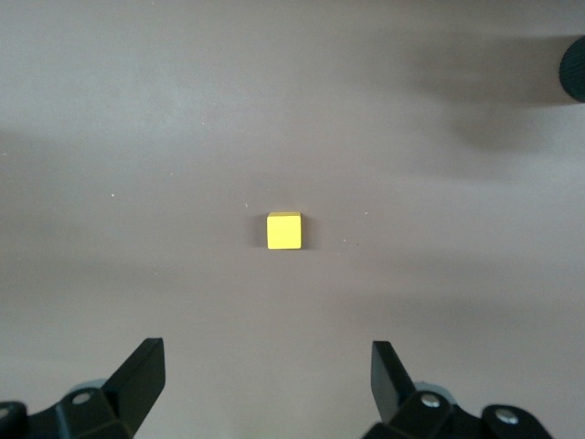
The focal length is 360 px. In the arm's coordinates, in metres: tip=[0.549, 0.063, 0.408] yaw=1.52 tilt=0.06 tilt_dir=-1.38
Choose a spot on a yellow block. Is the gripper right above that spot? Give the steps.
Yellow block: at (283, 224)
Going straight down, the gripper lands at: (298, 229)
Error right in the picture: about -0.022 m
Error up in the picture: about 0.008 m
Picture right, in the arm's axes = (cos(yaw), sin(yaw)) = (cos(1.52), sin(1.52)) = (0.051, 0.999)
Picture up, in the arm's axes = (-sin(yaw), cos(yaw)) = (-0.999, 0.051)
Move = error right * picture right + error up * picture up = -0.022 * (0.051, 0.999) + 0.008 * (-0.999, 0.051) = (-0.009, -0.022) m
Target = tip + move = (0.549, 0.063) + (-0.009, -0.022) = (0.540, 0.041) m
Distance to move = sqrt((-0.009)^2 + (-0.022)^2) = 0.024 m
Lined up (within 0.02 m)? 0.024 >= 0.02, so no
